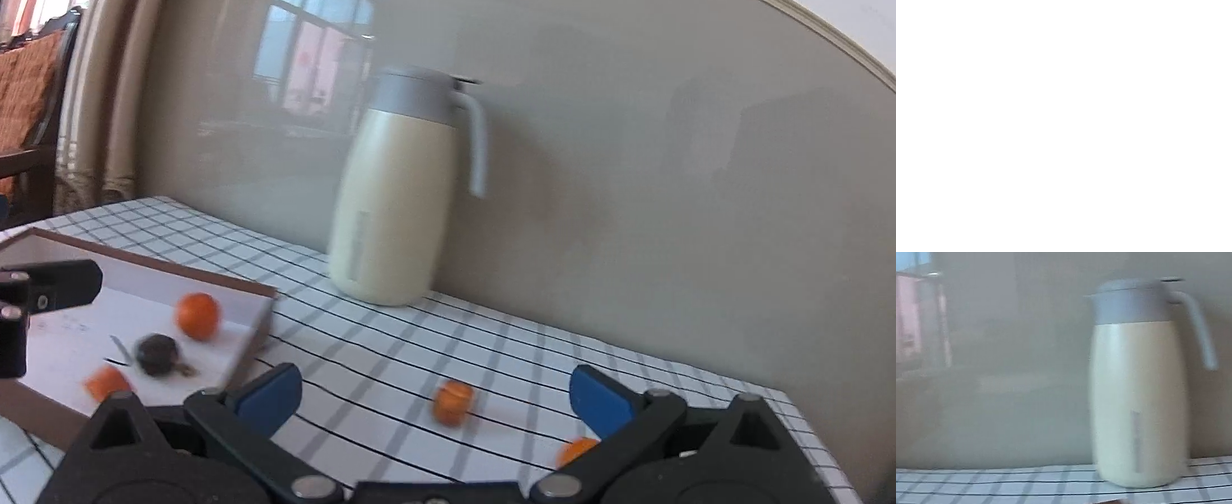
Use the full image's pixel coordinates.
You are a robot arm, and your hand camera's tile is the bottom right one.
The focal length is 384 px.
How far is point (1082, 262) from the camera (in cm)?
56.0
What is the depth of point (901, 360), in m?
0.62
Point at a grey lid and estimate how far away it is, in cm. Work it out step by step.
Position in the image: (1132, 304)
Edge pixels: (1093, 302), (1166, 298)
Size in pixels = √((1166 − 1093)² + (302 − 298)²) = 73 px
True size ≈ 9.6 cm
Depth = focal length × true size ÷ size in pixels = 384 × 9.6 ÷ 73 = 50.5 cm
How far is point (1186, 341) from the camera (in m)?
0.57
